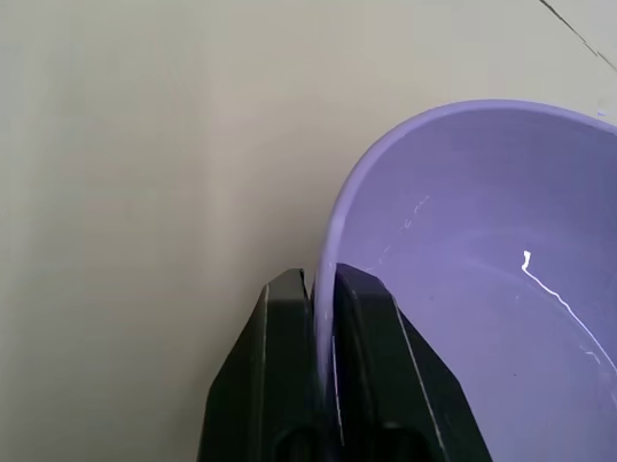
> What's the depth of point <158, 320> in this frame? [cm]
Roughly 12.6 cm from the viewpoint.
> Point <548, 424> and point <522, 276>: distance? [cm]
About 4.3 cm.
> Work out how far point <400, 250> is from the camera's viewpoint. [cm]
I'd say 13.0 cm.
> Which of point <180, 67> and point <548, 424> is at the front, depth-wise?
Point <548, 424>, I think.
